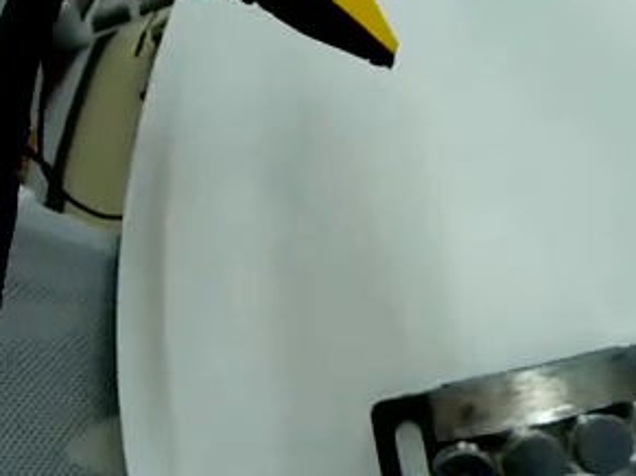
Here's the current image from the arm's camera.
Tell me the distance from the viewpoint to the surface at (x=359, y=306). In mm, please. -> 217 mm
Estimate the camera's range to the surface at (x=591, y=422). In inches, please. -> 4 in
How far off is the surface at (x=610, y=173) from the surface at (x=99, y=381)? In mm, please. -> 319 mm
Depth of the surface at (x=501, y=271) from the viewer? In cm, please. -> 20 cm
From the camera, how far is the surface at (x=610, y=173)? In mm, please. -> 201 mm
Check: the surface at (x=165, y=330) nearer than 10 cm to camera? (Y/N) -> N
